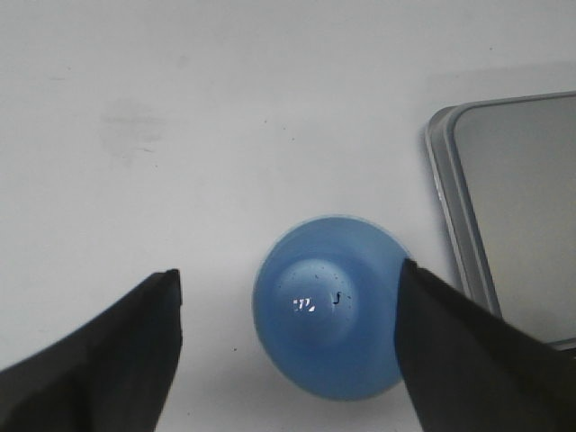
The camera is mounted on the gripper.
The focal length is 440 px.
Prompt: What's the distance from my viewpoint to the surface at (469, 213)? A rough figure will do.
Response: 25 cm.

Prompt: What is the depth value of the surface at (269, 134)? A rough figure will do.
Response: 29 cm.

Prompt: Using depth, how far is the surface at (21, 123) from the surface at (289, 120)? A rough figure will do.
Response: 17 cm.

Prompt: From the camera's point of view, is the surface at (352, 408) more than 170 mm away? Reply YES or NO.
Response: YES.

